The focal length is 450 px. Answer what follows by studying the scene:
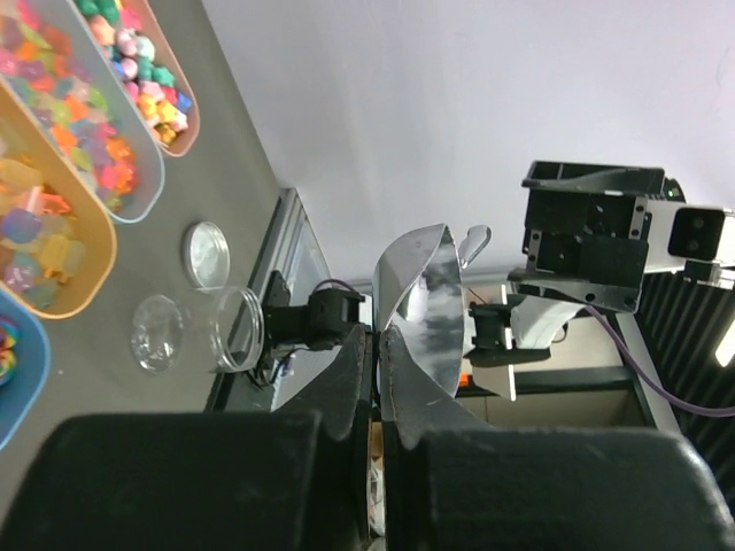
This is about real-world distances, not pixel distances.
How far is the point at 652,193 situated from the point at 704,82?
50.3 cm

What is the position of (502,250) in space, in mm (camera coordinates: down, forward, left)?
(-55, 979, -282)

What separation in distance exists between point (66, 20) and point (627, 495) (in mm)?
454

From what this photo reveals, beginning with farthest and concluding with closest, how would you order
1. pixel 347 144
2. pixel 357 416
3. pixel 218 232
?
pixel 347 144 → pixel 218 232 → pixel 357 416

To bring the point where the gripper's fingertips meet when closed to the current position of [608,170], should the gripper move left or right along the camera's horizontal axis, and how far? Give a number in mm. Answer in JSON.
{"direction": "right", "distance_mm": 189}

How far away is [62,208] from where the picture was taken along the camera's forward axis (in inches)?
13.15

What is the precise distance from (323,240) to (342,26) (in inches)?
17.52

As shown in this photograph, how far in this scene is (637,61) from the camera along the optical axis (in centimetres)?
67.2

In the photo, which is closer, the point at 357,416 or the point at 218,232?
the point at 357,416

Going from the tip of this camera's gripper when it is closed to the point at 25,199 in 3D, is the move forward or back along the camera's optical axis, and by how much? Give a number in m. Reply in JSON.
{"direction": "forward", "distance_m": 0.157}

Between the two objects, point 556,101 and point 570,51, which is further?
point 556,101

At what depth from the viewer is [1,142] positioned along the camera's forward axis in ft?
0.97

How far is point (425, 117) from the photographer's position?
0.77 m

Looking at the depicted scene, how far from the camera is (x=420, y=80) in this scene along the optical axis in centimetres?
72.0

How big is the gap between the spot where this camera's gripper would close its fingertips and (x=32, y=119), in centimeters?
29.8

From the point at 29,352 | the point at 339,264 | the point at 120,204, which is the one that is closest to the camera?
the point at 29,352

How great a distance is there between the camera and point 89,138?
370 millimetres

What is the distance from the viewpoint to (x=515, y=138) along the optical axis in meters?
0.78

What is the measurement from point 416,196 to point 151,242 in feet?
1.78

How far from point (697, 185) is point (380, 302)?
3.012 feet

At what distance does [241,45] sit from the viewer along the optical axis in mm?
698

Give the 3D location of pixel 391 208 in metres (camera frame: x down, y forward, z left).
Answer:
(-0.138, 0.915, -0.036)

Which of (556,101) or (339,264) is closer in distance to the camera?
(556,101)

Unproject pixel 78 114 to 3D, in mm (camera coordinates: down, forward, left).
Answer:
(-132, 361, 240)

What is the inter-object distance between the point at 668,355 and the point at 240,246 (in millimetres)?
4410

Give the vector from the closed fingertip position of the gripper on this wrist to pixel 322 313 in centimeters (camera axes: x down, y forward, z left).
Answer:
(3.6, 50.2, 7.5)

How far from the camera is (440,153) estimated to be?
0.81m
